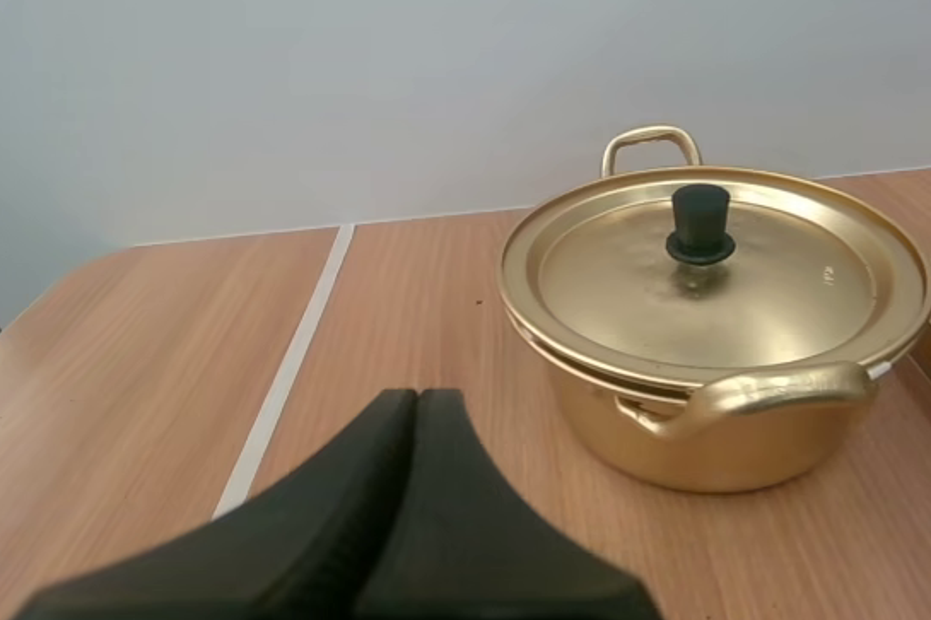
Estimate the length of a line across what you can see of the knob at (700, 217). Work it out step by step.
True size ≈ 3.3 cm
Edge pixels: (700, 183), (700, 265)
Apparent size = 265 − 183 = 82 px
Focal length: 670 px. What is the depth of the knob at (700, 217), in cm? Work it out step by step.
Depth = focal length × true size / apparent size = 670 × 3.3 / 82 = 27.0 cm
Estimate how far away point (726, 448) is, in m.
0.233
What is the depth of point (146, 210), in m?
0.513
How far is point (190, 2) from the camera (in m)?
0.429
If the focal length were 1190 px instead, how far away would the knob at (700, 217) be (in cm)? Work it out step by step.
Depth = focal length × true size / apparent size = 1190 × 3.3 / 82 = 47.9 cm
